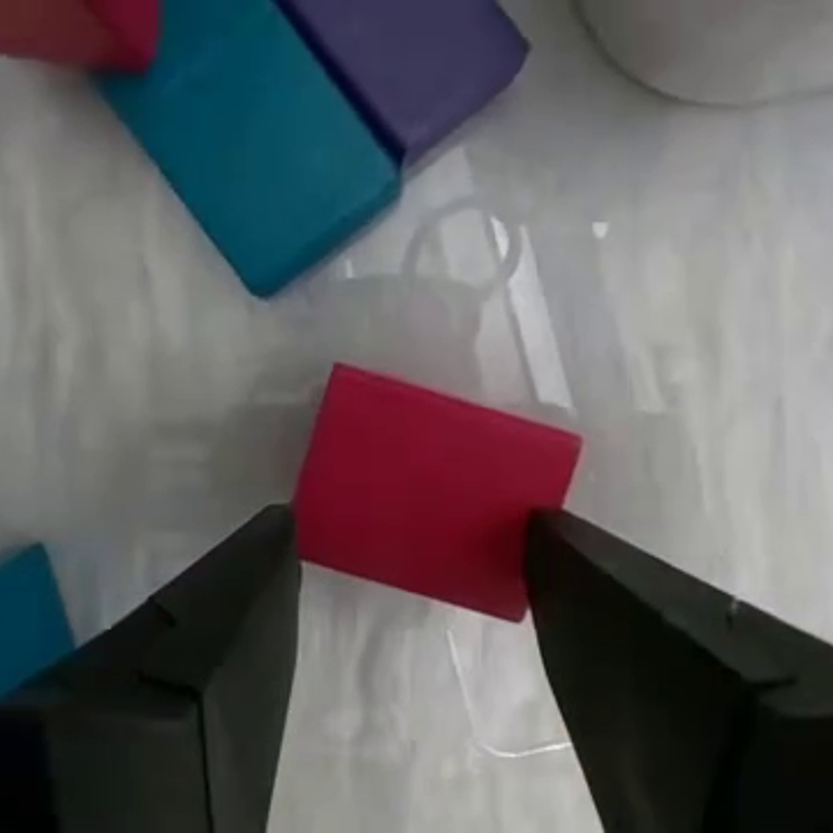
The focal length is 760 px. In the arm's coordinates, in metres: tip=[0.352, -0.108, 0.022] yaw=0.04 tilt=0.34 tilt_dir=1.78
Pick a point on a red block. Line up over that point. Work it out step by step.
Red block: pixel (433, 489)
Going straight down, the gripper lands at: (403, 544)
Offset right in the picture ≈ 0.004 m
Offset up in the picture ≈ 0.008 m
Picture right, in the arm's axes = (cos(yaw), sin(yaw)) = (cos(0.04), sin(0.04)) = (0.999, 0.040)
Picture up, in the arm's axes = (-sin(yaw), cos(yaw)) = (-0.040, 0.999)
Move = offset right · picture right + offset up · picture up = 0.004 · (0.999, 0.040) + 0.008 · (-0.040, 0.999) = (0.004, 0.008) m
Target = tip + move = (0.352, -0.108) + (0.004, 0.008) = (0.356, -0.100) m
Distance to move = √(0.004² + 0.008²) = 0.009 m
Lined up already (within 0.02 m)? 0.009 < 0.02, so yes
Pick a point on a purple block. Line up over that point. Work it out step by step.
Purple block: pixel (403, 52)
Going straight down, the gripper lands at: (403, 544)
Offset right in the picture ≈ 0.000 m
Offset up in the picture ≈ 0.073 m
Picture right, in the arm's axes = (cos(yaw), sin(yaw)) = (cos(0.04), sin(0.04)) = (0.999, 0.040)
Picture up, in the arm's axes = (-sin(yaw), cos(yaw)) = (-0.040, 0.999)
Move = offset right · picture right + offset up · picture up = 0.000 · (0.999, 0.040) + 0.073 · (-0.040, 0.999) = (-0.003, 0.073) m
Target = tip + move = (0.352, -0.108) + (-0.003, 0.073) = (0.349, -0.035) m
Distance to move = √((-0.003)² + 0.073²) = 0.073 m
Lined up already (within 0.02 m)? 0.073 ≥ 0.02, so no
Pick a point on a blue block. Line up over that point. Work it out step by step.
Blue block: pixel (253, 139)
Going straight down, the gripper lands at: (403, 544)
Offset right in the picture ≈ -0.024 m
Offset up in the picture ≈ 0.061 m
Picture right, in the arm's axes = (cos(yaw), sin(yaw)) = (cos(0.04), sin(0.04)) = (0.999, 0.040)
Picture up, in the arm's axes = (-sin(yaw), cos(yaw)) = (-0.040, 0.999)
Move = offset right · picture right + offset up · picture up = -0.024 · (0.999, 0.040) + 0.061 · (-0.040, 0.999) = (-0.026, 0.060) m
Target = tip + move = (0.352, -0.108) + (-0.026, 0.060) = (0.326, -0.048) m
Distance to move = √((-0.026)² + 0.060²) = 0.065 m
Lined up already (within 0.02 m)? 0.065 ≥ 0.02, so no
